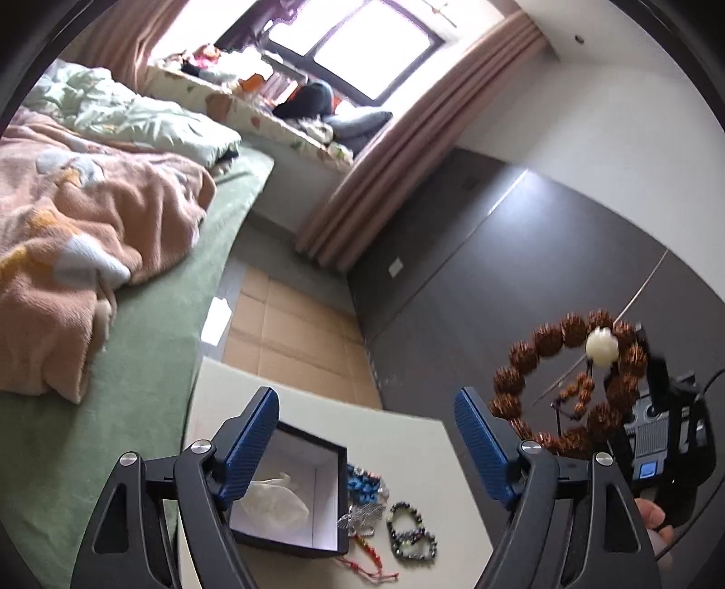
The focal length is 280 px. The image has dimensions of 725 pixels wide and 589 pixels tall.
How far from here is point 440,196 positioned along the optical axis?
4.703 feet

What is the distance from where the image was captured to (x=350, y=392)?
3.653ft

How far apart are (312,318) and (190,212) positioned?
3.211ft

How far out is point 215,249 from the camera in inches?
18.14

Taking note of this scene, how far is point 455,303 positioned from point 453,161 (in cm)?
98.5

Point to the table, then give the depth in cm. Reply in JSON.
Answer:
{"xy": [408, 449], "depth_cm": 40.0}

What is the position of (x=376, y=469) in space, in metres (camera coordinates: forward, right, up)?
(0.332, 0.015, -0.206)

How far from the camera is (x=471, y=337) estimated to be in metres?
0.955

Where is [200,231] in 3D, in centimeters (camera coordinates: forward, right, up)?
(45.0, -31.3, 15.9)

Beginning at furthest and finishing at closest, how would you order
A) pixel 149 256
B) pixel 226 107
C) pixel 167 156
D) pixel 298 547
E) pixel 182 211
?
pixel 226 107 > pixel 167 156 > pixel 182 211 > pixel 149 256 > pixel 298 547

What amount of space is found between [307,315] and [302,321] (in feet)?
0.230

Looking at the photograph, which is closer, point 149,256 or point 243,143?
point 149,256

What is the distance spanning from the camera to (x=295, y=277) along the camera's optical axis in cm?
151.1

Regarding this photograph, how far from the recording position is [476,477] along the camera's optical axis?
0.700 meters

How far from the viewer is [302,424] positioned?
1.043 feet

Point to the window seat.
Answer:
[253, 98]

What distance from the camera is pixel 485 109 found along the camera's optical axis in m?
1.369

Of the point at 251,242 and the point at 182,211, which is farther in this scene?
the point at 251,242

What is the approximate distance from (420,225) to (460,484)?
1.350m

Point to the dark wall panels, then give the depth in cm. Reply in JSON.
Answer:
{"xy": [520, 281], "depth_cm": 87.0}
